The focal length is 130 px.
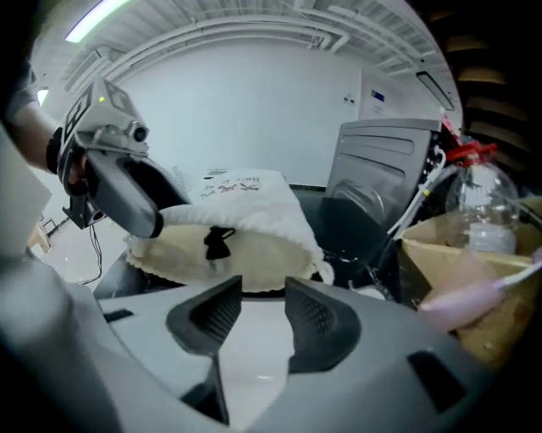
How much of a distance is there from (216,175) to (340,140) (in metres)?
1.684

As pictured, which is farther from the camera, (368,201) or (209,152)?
(209,152)

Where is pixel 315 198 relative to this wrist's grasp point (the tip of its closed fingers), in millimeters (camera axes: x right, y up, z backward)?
(156, 104, -252)

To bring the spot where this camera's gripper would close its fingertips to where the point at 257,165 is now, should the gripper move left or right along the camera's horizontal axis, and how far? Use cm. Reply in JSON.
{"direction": "left", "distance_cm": 9.3}

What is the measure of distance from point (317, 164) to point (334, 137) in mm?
492

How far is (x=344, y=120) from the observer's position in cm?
142.2

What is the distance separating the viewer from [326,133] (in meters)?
1.546

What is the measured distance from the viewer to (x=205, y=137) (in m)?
1.563

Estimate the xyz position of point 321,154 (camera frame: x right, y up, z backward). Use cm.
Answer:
(85.4, 92.2, -172.1)

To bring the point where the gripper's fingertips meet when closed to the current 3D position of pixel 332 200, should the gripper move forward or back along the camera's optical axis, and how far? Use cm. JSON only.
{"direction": "forward", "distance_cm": 24.0}

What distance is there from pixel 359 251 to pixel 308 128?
6.249 ft

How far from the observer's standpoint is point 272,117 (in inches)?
57.31

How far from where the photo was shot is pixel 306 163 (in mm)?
1804

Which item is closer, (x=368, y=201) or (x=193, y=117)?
(x=368, y=201)

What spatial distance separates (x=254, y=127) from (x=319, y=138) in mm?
936

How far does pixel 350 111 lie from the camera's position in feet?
4.377

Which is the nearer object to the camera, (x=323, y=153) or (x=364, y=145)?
(x=364, y=145)

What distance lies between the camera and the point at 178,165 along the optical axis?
1753mm

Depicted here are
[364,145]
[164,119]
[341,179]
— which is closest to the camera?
[364,145]

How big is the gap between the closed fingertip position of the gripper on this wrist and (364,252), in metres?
0.191

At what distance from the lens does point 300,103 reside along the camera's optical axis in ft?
4.401

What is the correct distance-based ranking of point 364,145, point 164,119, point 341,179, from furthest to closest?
point 164,119
point 341,179
point 364,145

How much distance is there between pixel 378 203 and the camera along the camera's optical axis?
1.158 ft

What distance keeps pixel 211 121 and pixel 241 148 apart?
1.915 feet

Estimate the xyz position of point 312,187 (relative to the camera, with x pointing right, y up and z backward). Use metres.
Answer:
(0.799, 0.467, -2.009)

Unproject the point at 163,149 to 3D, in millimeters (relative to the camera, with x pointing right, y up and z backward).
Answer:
(-1614, 1065, -1594)

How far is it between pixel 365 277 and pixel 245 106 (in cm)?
199.2
